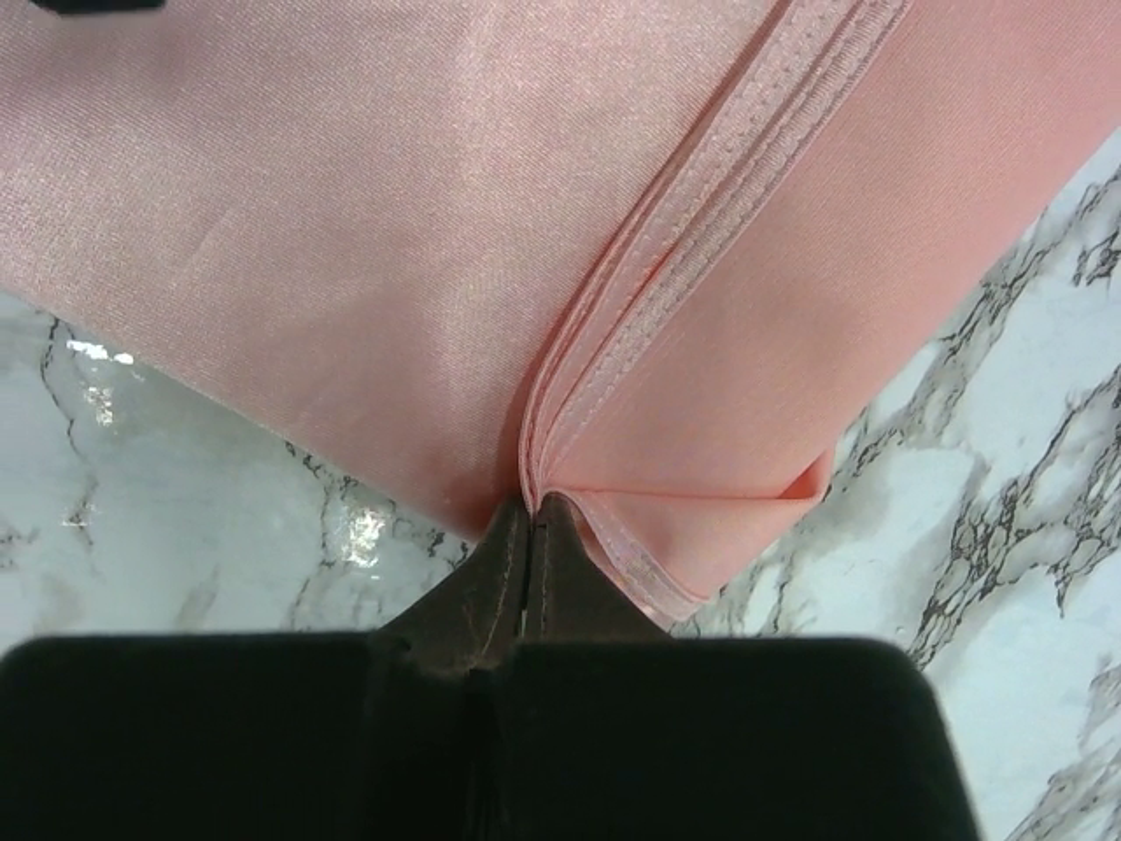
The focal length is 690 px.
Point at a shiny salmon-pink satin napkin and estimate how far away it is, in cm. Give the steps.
Location: (605, 253)
Opposite edges: (49, 310), (950, 310)
Apparent span = 950 - 49 = 901 px
True span ~ 17.6 cm
Distance = focal length * true span / apparent span = 690 * 17.6 / 901 = 13.5 cm
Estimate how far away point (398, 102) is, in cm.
11.6
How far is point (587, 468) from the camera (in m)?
0.14
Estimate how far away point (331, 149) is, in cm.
11.8
